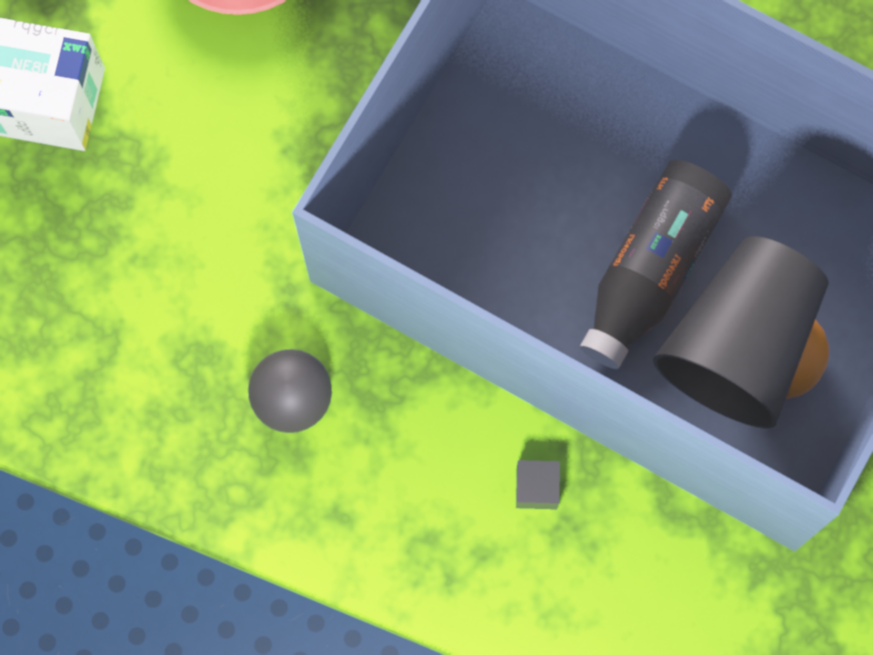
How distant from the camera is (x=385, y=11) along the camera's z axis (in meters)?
1.543

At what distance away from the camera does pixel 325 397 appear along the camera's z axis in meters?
1.436

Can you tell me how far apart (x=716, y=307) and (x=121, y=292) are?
1.378 feet

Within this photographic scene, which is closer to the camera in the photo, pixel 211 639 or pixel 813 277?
pixel 813 277

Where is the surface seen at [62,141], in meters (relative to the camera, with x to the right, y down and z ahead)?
(-0.262, -0.130, 1.507)

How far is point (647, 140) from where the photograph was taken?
151.6 centimetres

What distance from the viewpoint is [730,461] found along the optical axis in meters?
1.310

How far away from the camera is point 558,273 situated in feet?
4.901

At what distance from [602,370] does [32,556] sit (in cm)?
94.5

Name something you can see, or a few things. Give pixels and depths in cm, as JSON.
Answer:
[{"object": "cube", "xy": [537, 485], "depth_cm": 143.4}, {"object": "cup", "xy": [747, 333], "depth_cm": 134.1}]

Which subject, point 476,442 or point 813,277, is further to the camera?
point 476,442

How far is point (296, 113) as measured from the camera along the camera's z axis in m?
1.526

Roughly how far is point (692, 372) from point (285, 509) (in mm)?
291

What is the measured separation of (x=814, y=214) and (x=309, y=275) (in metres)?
0.355

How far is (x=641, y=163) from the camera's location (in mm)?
1512

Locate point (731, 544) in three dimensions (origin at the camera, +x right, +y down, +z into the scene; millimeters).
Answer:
(199, 146, 1452)

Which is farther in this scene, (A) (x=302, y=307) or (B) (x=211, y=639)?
(B) (x=211, y=639)

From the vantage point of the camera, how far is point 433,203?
150.6 cm
